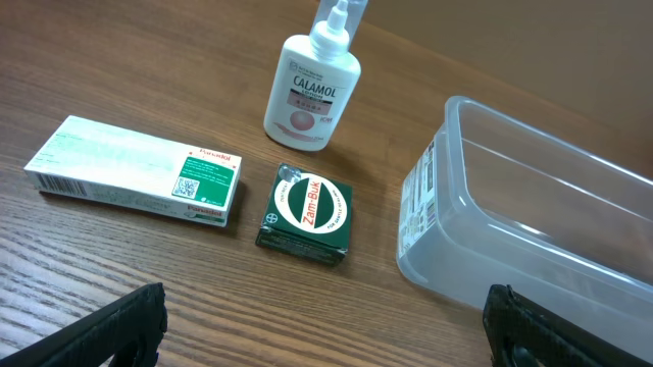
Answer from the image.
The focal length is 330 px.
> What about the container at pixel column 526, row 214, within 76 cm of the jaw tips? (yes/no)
Yes.
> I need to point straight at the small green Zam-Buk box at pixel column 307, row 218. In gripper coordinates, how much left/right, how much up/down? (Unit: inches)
left 0.5; down 2.0
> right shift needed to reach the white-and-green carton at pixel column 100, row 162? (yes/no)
No.
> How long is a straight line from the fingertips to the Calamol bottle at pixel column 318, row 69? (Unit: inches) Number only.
7.5
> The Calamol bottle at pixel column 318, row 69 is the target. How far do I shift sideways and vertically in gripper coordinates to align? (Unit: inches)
left 0.2; up 1.6
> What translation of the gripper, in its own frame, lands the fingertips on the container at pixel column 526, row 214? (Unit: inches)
right 8.0; down 4.0; forward 8.5
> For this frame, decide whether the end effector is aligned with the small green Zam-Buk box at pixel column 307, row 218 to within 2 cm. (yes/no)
No.
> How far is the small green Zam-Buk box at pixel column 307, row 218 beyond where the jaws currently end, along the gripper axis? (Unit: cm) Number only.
12.7
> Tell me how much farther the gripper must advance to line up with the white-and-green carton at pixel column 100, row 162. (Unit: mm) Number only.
121
